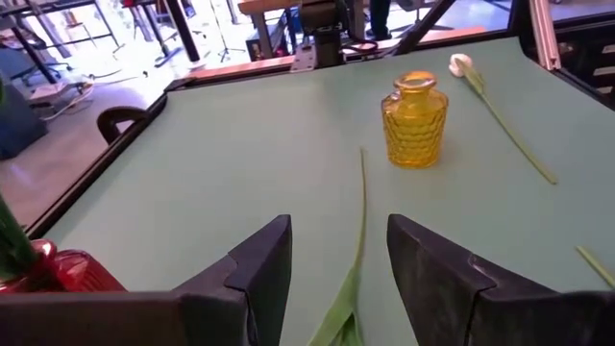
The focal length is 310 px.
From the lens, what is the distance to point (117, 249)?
346 mm

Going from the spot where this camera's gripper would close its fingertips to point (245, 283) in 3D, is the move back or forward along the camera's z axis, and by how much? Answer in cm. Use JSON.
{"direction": "back", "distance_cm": 4.8}

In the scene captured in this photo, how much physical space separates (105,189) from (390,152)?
1.323 feet

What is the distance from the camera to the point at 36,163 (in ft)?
7.835

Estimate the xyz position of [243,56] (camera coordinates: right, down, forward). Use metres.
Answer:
(-0.727, -1.303, 3.370)

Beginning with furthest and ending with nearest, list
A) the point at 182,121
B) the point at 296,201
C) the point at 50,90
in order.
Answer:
the point at 50,90 → the point at 182,121 → the point at 296,201

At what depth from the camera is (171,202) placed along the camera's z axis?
0.398m

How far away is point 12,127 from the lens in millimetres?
2565

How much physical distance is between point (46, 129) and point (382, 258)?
3668 mm

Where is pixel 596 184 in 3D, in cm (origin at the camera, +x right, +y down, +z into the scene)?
(28.1, 0.8, 30.3)

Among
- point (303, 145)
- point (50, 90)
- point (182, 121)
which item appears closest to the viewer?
point (303, 145)

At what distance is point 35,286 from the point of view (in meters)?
0.165

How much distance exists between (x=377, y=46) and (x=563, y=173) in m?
0.454

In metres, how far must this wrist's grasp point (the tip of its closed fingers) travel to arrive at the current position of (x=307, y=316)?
0.167

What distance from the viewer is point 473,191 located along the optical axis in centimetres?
32.5

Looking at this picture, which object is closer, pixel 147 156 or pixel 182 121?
pixel 147 156

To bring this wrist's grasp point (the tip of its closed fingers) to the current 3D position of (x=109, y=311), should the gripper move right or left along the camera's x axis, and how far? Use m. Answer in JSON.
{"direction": "left", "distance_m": 0.033}

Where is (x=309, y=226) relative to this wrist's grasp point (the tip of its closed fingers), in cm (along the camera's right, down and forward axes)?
(-1.1, 3.3, 21.7)

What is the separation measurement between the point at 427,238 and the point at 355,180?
0.289 meters

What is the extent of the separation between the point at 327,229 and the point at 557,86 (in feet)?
1.363

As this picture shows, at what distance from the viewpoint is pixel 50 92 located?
10.623ft

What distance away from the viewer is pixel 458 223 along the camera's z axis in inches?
11.63

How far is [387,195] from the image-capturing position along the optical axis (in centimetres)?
34.2

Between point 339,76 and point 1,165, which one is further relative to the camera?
point 1,165

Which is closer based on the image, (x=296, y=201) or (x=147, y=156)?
(x=296, y=201)

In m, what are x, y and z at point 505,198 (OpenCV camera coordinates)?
(0.196, 0.022, 0.309)

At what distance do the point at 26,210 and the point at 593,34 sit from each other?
2674 mm
